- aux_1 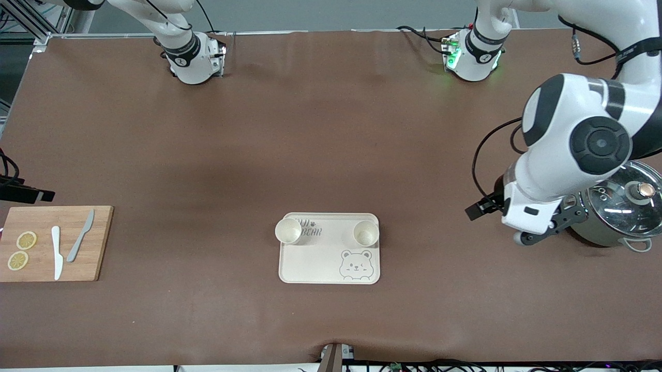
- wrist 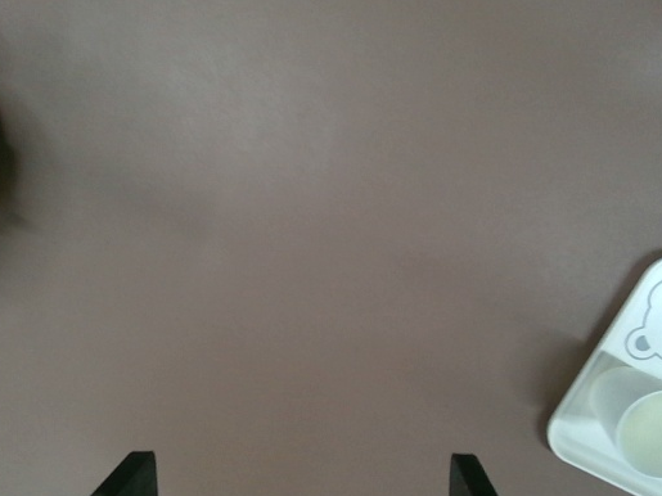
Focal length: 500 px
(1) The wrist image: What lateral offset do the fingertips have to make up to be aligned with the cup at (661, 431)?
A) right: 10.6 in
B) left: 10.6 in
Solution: A
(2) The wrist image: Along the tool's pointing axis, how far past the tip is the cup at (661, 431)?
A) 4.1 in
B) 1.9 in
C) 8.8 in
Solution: C
